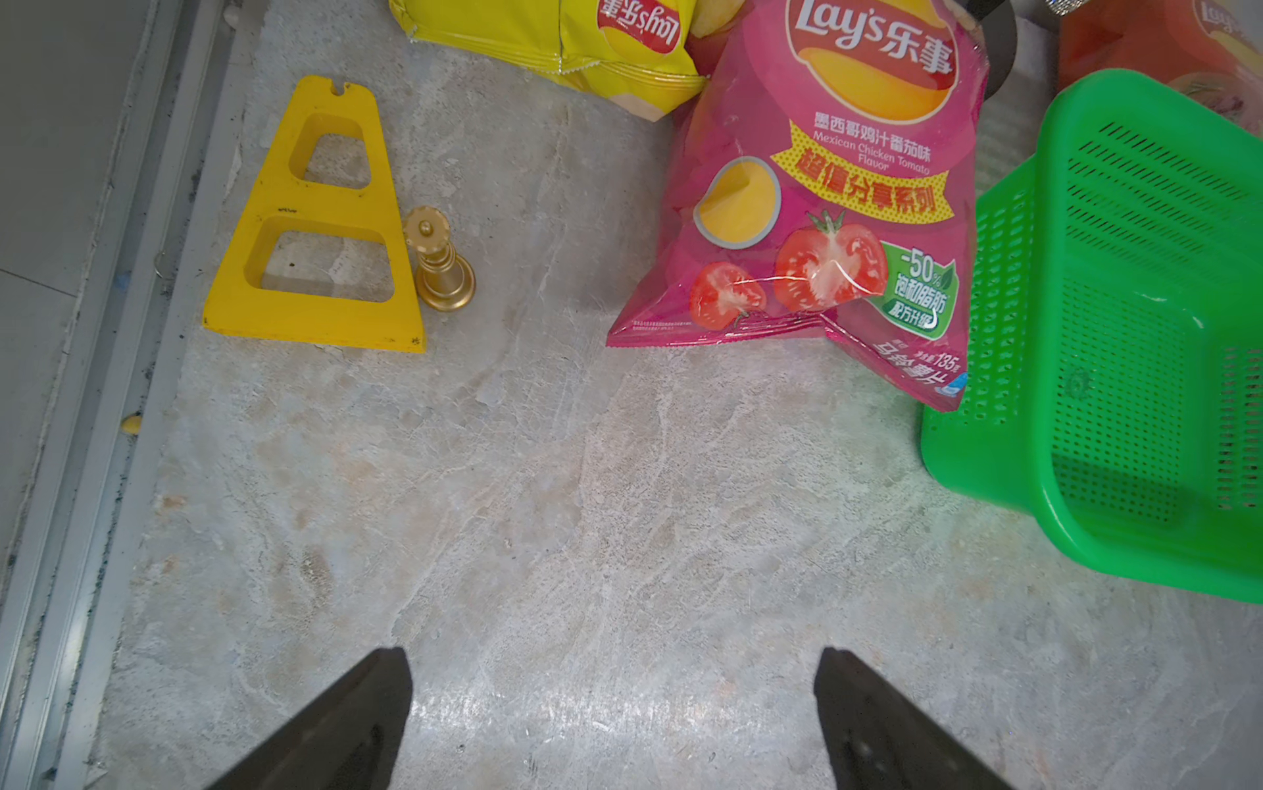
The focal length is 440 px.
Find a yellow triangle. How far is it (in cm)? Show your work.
Location: (291, 204)
Opposite edges: (313, 342), (335, 93)
Size in pixels = √((335 - 313)² + (342 - 93)²) = 250 px
Real size ≈ 12.1 cm
Distance = focal length × real size / size in pixels = 440 × 12.1 / 250 = 21.3 cm
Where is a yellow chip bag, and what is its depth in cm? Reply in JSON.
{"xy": [607, 47], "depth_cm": 21.8}
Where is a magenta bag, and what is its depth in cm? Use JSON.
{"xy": [817, 237], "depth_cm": 20.3}
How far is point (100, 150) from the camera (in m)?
0.242
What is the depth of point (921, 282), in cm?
21.3
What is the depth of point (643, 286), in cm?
22.6
